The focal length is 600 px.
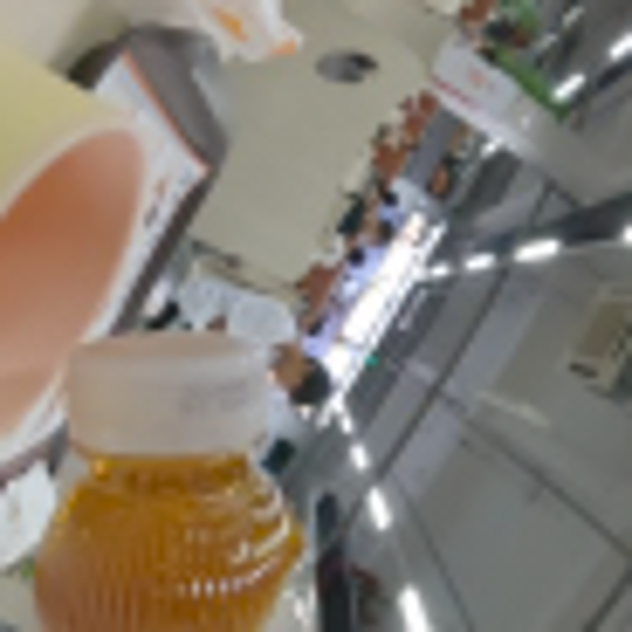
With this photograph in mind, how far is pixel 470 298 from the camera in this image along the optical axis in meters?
8.193

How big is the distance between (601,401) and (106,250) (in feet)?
18.214

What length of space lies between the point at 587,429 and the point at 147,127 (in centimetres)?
534.9

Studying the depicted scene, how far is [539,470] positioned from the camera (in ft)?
17.148

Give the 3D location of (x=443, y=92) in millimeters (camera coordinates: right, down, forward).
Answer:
(1592, -2702, 6677)

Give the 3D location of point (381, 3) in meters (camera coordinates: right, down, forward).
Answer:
(0.288, -1.129, 1.912)

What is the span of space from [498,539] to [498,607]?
0.737 meters

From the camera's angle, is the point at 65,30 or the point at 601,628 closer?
the point at 65,30

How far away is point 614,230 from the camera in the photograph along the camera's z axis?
519.2 centimetres

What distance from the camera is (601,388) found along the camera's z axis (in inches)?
167.98

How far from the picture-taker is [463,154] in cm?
785.6

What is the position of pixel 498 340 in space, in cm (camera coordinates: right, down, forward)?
(227.9, 19.6, 727.8)

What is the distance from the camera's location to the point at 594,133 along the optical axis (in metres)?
6.709

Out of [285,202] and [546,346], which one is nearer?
[285,202]

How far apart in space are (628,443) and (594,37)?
545.5cm

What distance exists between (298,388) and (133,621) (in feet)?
8.185

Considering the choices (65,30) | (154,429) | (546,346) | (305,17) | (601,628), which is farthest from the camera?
(546,346)

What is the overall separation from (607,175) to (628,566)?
473.2 centimetres

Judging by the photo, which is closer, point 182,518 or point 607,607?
point 182,518

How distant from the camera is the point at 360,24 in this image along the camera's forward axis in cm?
67.4

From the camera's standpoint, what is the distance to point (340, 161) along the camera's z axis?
707 millimetres

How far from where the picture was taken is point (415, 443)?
24.746 ft

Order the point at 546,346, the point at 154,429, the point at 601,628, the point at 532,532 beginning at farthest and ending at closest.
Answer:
1. the point at 546,346
2. the point at 532,532
3. the point at 601,628
4. the point at 154,429
